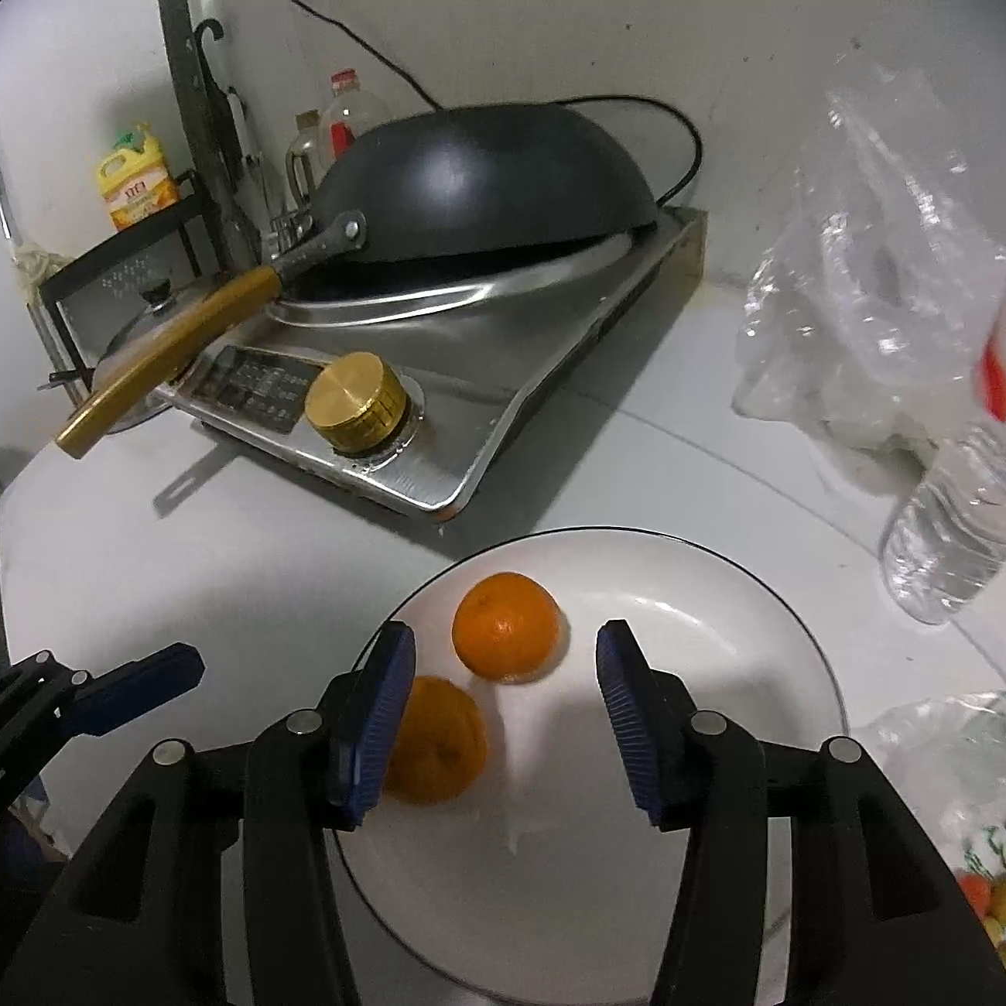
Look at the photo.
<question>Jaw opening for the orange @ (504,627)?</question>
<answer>~0.037 metres.</answer>
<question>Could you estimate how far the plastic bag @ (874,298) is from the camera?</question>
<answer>~0.160 metres.</answer>
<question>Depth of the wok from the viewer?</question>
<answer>~0.248 metres.</answer>
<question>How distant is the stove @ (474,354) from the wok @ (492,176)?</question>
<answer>~0.145 metres.</answer>
